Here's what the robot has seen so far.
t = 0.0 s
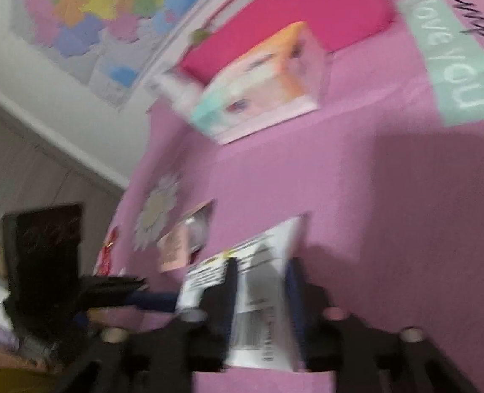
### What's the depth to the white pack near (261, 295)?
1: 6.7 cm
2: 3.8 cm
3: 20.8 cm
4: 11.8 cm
4

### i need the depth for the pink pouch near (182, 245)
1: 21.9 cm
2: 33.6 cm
1

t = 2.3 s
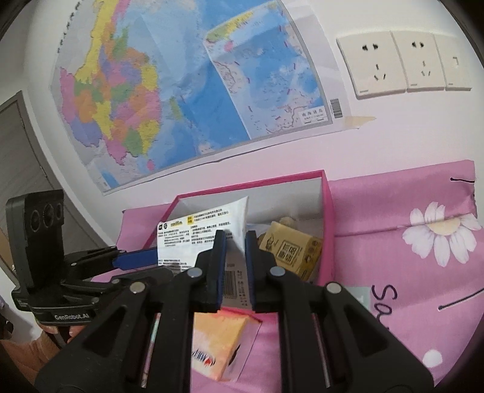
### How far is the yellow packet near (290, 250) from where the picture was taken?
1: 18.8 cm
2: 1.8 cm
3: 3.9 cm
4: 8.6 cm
1

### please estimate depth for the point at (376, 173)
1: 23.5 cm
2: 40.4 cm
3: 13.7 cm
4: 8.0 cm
1

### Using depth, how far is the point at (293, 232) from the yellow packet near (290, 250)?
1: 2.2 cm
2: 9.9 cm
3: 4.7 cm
1

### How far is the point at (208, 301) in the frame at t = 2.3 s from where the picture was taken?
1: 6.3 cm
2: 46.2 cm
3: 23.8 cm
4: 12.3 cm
1

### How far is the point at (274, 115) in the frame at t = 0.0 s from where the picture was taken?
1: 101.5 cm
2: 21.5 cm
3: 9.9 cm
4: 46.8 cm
2

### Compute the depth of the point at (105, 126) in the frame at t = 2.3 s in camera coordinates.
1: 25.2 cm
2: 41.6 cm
2

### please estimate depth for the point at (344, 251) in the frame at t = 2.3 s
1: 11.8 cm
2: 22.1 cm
2

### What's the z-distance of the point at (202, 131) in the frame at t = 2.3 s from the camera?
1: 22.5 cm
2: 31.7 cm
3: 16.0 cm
2

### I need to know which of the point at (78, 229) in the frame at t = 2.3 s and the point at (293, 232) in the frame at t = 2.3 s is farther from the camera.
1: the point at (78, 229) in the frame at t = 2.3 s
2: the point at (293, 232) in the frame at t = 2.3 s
1

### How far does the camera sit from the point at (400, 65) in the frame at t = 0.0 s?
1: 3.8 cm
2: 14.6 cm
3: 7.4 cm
2

